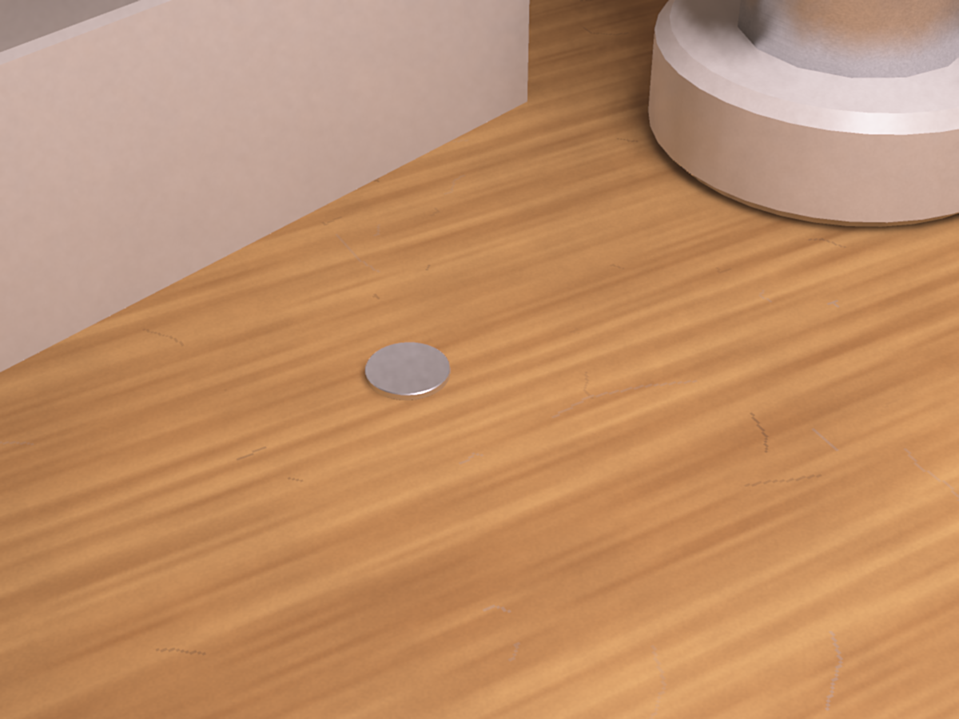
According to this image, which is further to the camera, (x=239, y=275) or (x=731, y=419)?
(x=239, y=275)

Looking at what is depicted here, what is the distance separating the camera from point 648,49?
49.1 centimetres

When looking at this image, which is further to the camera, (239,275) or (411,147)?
(411,147)

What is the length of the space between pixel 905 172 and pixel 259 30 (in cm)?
17.3

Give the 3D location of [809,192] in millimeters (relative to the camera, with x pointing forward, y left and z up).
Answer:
(397, -89, 45)

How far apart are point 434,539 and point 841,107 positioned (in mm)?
166

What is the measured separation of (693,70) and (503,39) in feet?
0.21

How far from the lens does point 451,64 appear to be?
1.403ft

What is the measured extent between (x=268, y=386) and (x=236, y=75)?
3.18 inches

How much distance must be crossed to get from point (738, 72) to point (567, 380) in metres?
0.11

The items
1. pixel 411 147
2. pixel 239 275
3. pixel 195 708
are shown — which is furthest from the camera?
pixel 411 147

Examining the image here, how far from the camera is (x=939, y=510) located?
0.32 meters

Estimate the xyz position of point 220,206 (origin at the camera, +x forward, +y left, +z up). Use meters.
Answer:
(0.384, 0.068, 0.040)

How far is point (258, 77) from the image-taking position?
374mm

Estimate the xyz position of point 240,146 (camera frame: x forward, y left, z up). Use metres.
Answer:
(0.380, 0.062, 0.055)

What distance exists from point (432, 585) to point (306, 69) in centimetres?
15.4

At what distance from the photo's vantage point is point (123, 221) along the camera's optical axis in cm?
36.2

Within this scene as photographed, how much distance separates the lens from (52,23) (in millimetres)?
500

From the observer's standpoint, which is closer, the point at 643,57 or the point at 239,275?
the point at 239,275

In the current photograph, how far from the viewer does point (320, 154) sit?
0.40 metres

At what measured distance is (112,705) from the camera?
275 millimetres

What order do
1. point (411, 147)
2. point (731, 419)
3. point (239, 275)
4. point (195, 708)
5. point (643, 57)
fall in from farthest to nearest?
point (643, 57)
point (411, 147)
point (239, 275)
point (731, 419)
point (195, 708)

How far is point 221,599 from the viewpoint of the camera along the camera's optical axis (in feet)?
0.97
